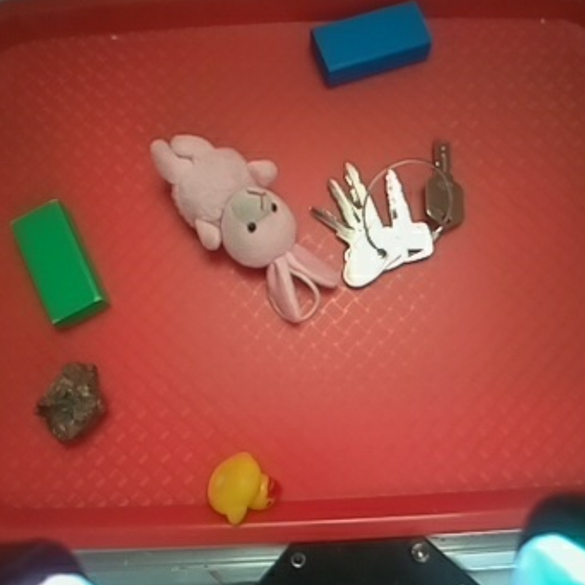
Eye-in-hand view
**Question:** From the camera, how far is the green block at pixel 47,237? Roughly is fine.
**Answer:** It's roughly 0.29 metres from the lens.

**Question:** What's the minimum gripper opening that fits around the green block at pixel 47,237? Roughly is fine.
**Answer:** 0.03 metres or so.

